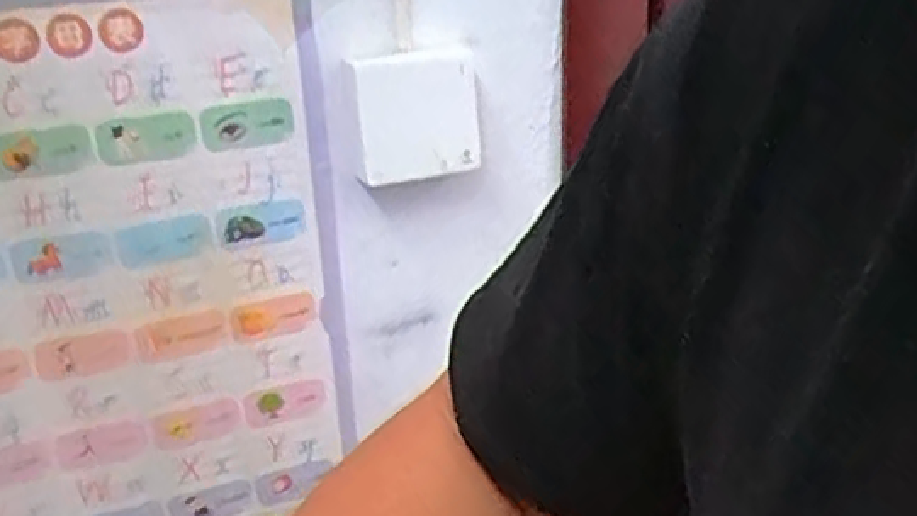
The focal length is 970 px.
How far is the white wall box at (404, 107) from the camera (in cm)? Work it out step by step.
Edge pixels: (348, 127), (478, 113)
Actual size: about 9.4 cm
Size in the image = sqrt((478 - 348)^2 + (127 - 113)^2) = 131 px
Depth = focal length * actual size / size in the image = 970 * 9.4 / 131 = 69.6 cm
